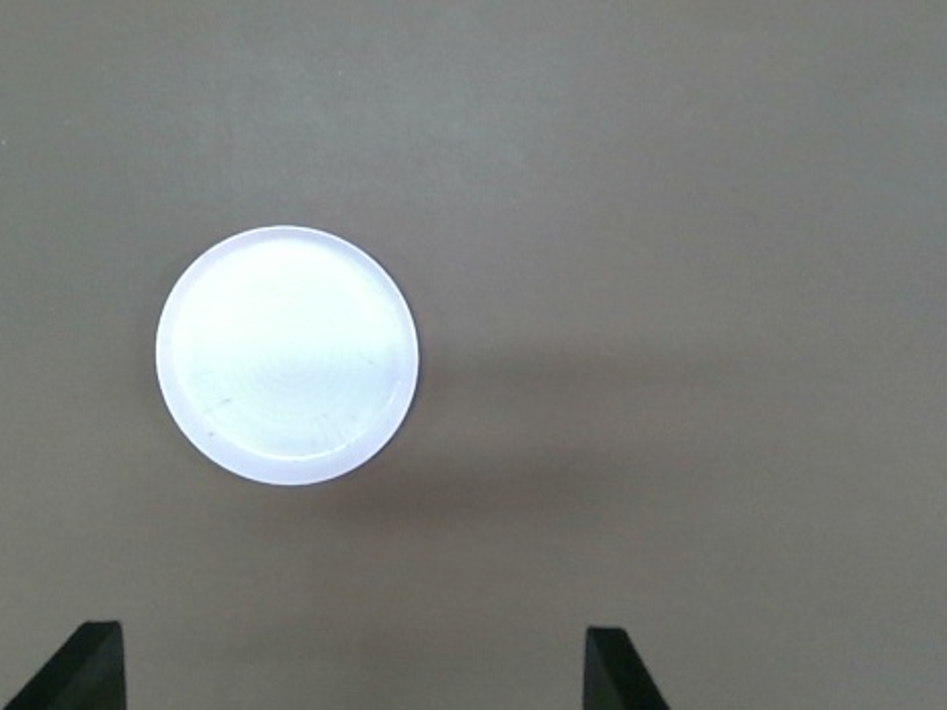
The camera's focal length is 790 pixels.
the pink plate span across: 18 cm.
